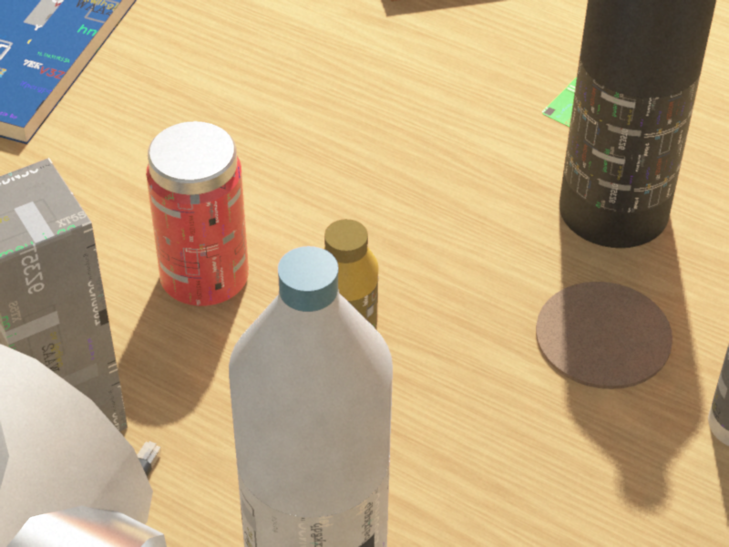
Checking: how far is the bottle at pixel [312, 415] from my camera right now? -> 802 millimetres
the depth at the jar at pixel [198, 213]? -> 1091 millimetres
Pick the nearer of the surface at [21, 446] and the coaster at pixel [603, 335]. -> the surface at [21, 446]
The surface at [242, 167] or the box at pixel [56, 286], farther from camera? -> the surface at [242, 167]
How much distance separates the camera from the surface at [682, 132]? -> 1144 millimetres
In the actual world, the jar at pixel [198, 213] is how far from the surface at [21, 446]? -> 575 millimetres
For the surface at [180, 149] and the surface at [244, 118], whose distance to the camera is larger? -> the surface at [244, 118]
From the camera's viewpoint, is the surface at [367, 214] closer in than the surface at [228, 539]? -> no
